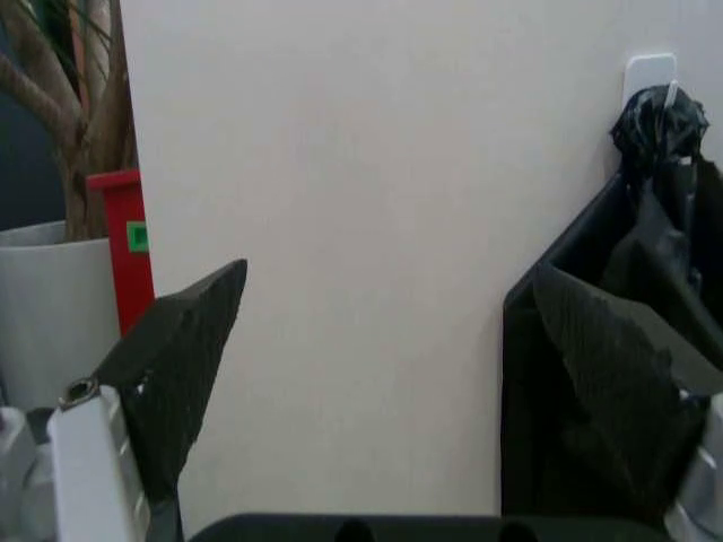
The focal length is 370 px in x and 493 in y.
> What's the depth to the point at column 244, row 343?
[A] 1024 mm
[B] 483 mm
B
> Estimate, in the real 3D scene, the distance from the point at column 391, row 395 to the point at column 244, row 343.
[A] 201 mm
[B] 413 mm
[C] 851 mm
A
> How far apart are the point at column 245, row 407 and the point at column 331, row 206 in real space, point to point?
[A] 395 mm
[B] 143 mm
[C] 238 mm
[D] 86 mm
C
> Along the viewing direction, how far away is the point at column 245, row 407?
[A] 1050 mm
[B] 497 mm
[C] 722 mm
B
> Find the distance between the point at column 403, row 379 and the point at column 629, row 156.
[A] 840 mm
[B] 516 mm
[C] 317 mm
C
